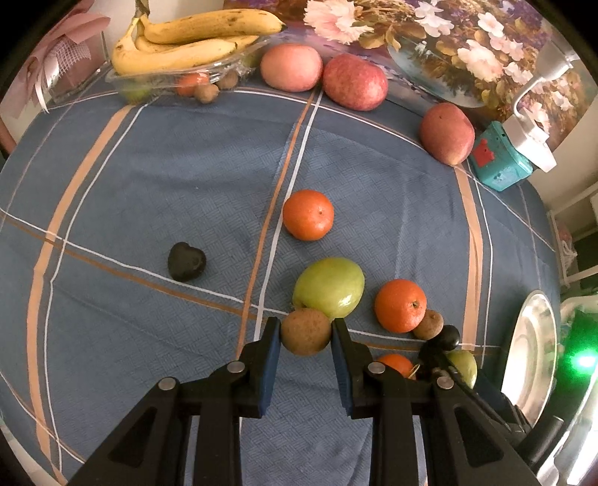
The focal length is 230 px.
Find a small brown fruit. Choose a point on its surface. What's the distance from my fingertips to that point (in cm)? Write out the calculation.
Where the fingertips would meet: pixel (301, 322), depth: about 13.1 cm
Small brown fruit: pixel (305, 332), depth: about 11.1 cm
Ahead = object depth - fingertip depth = 11.1 - 13.1 = -2.0 cm
Right of the fingertips: about 0.2 cm
Down from the fingertips: about 0.0 cm
Straight-line distance = sqrt(ahead^2 + right^2 + down^2) = sqrt((-2.0)^2 + 0.2^2 + 0.0^2) = 2.0 cm
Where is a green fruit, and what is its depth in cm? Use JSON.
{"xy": [329, 286], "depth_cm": 13.6}
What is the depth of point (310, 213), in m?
0.151
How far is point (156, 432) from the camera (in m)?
0.041
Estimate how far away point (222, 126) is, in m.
0.186
